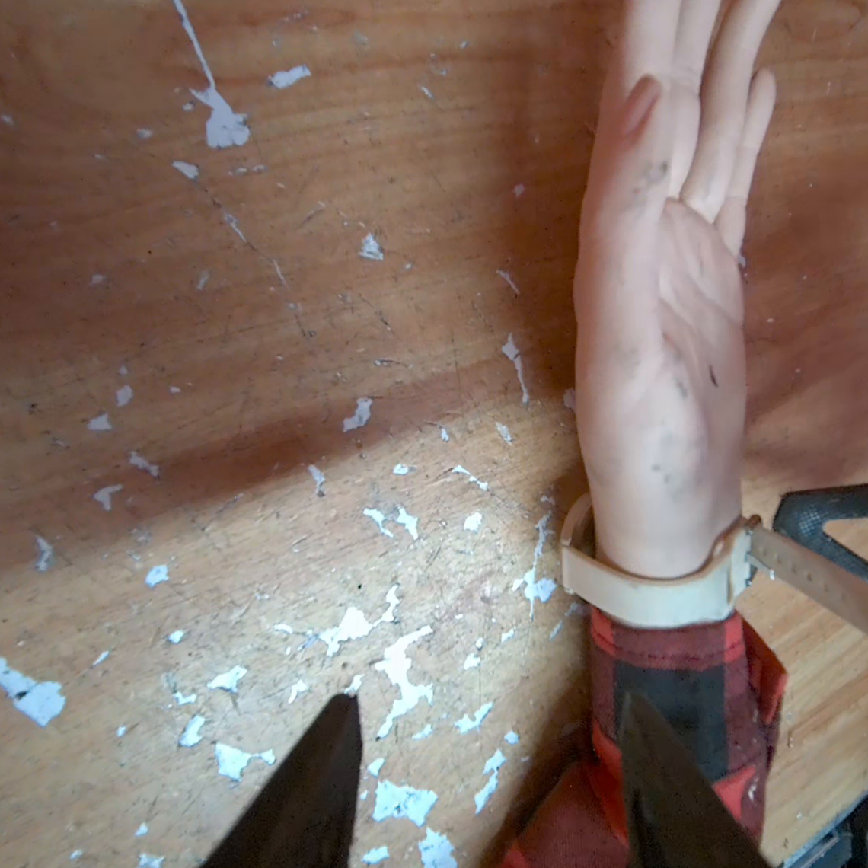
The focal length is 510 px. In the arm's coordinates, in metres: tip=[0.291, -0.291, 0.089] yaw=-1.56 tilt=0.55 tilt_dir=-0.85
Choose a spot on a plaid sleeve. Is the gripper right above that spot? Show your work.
Plaid sleeve: pixel (679, 698)
Where the gripper would land: (390, 575)
Gap right in the image ≈ 0.083 m
Gap up in the image ≈ -0.038 m
Image right, in the arm's axes = (cos(yaw), sin(yaw)) = (cos(-1.56), sin(-1.56)) = (0.011, -1.000)
Image up, in the arm's axes = (-sin(yaw), cos(yaw)) = (1.000, 0.011)
Move = gap right × image right + gap up × image up = 0.083 × (0.011, -1.000) + (-0.038) × (1.000, 0.011) = (-0.037, -0.083) m
Goal = tip + move = (0.291, -0.291) + (-0.037, -0.083) = (0.254, -0.374) m
Distance to move = √((-0.037)² + (-0.083)²) = 0.091 m
Lined up (within 0.02 m)? 0.091 ≥ 0.02, so no
